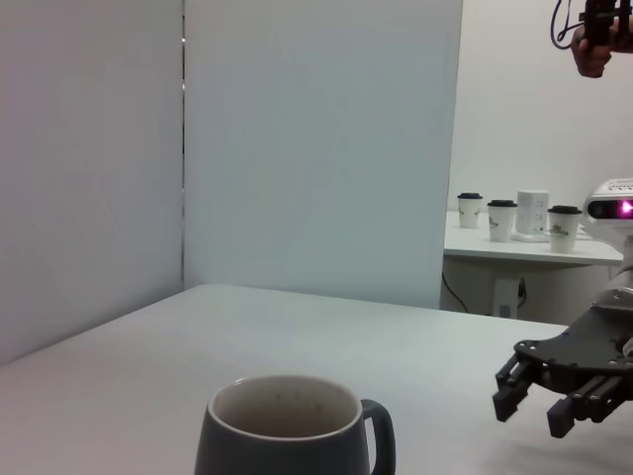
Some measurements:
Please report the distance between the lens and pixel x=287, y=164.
85.6 centimetres
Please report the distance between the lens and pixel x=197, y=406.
50.7 centimetres
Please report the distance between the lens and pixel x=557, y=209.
179.4 centimetres
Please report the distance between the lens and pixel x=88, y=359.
61.5 centimetres
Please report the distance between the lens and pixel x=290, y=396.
33.7 centimetres
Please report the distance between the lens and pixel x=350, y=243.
85.9 centimetres
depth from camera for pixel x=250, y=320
76.1 centimetres
